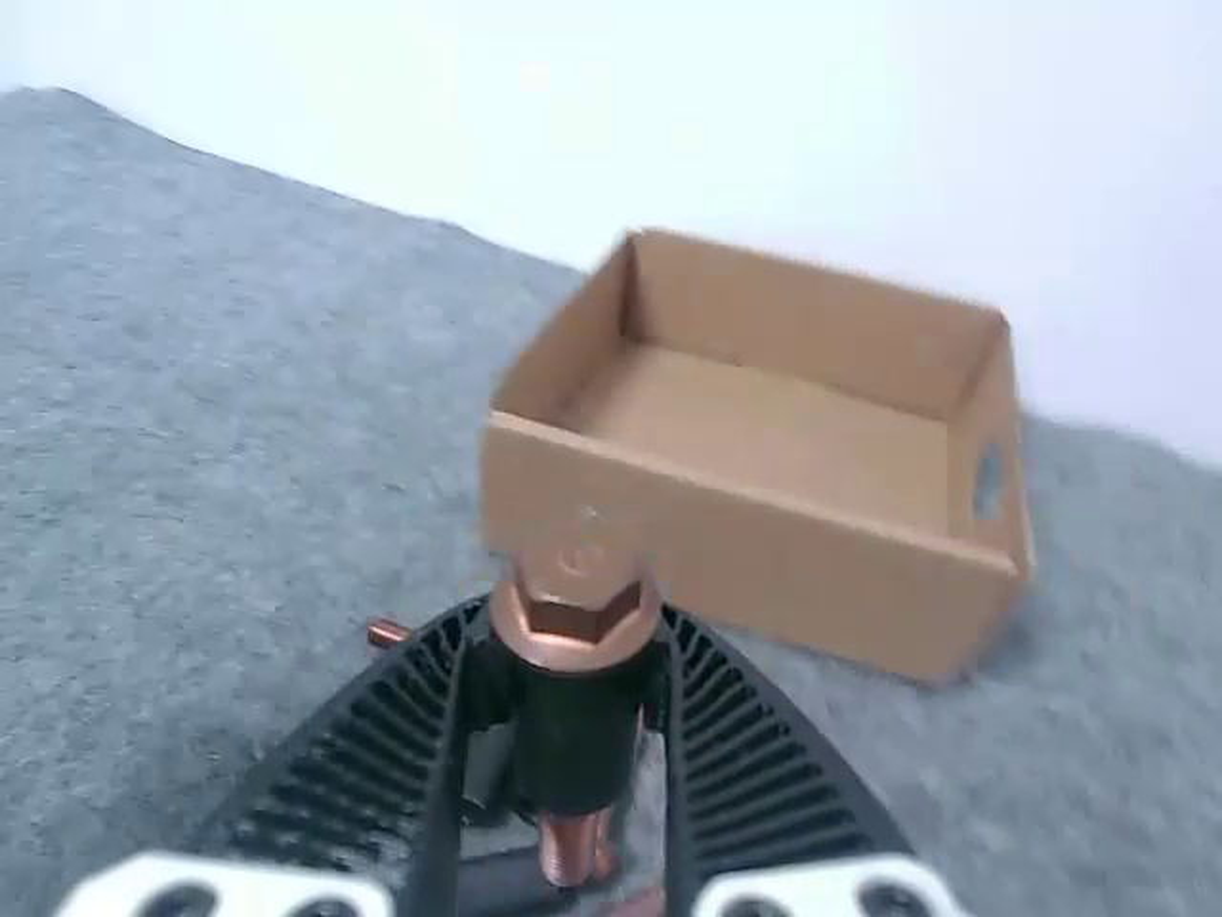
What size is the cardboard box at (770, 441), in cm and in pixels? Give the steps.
Real size ≈ 19.8 cm
Endpoints: (511, 367), (1027, 515)
Size in the image = √((1027 - 511)² + (515 - 367)²) = 537 px
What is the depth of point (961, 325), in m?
0.417
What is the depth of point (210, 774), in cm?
26.5
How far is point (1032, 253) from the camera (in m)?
0.435
